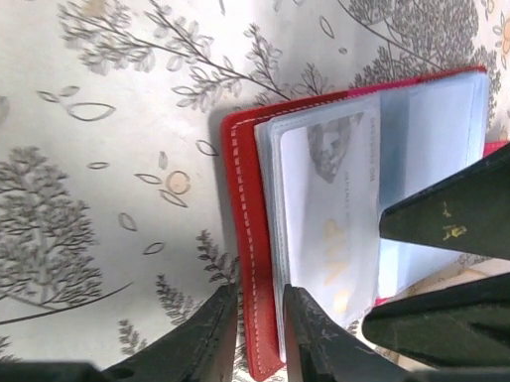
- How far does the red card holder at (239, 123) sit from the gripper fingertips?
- 2.3 inches
